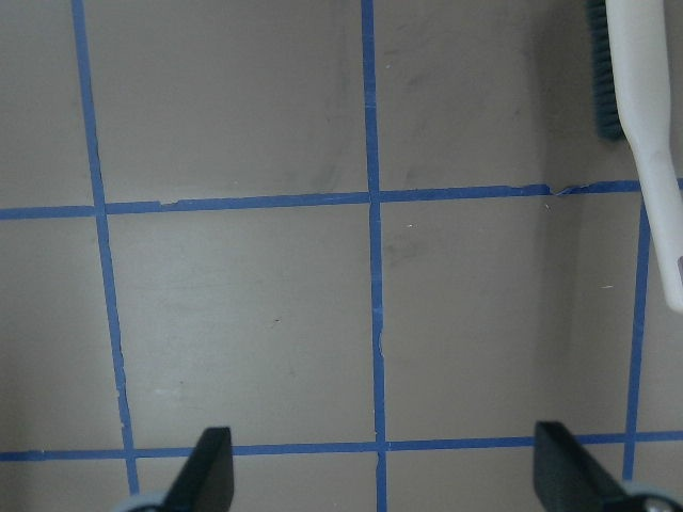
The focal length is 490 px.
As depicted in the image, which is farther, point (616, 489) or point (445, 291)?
point (445, 291)

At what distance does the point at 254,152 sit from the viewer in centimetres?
43.1

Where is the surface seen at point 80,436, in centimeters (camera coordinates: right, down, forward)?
(-26.3, 18.1, 48.3)

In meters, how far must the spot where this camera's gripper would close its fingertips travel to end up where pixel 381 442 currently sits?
0.342

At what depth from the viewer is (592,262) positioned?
0.444 m

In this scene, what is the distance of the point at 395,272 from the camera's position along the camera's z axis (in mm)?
448

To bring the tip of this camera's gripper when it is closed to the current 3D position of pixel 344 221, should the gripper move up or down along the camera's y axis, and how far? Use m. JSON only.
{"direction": "up", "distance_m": 0.088}

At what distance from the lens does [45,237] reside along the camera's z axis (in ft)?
1.468

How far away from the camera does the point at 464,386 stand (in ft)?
1.530

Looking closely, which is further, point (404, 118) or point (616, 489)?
point (404, 118)

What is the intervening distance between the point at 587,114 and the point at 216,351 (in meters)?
0.393

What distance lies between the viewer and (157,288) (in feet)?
1.492

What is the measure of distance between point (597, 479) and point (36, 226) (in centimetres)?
48.2

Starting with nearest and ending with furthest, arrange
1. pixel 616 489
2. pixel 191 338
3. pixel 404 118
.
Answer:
pixel 616 489 < pixel 404 118 < pixel 191 338

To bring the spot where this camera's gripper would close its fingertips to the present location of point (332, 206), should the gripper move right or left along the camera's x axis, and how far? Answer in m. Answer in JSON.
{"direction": "left", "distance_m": 0.025}

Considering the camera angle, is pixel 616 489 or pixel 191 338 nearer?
pixel 616 489

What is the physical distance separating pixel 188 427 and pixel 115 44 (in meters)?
0.354

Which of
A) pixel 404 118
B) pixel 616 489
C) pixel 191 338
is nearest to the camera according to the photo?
pixel 616 489

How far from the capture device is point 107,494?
493mm

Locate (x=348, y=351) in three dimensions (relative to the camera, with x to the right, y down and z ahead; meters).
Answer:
(0.000, 0.093, 0.462)

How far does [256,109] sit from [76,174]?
17.1cm

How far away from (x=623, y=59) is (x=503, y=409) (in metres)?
0.316

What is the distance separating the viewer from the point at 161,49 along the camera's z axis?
416mm

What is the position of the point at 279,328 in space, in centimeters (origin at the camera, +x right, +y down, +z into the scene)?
(-6.4, 7.0, 46.0)

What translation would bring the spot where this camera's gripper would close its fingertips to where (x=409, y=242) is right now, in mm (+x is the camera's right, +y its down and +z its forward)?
(44, -69, 283)

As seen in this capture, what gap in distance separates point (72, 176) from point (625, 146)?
19.12 inches

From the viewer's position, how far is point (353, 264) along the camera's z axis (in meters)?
0.448
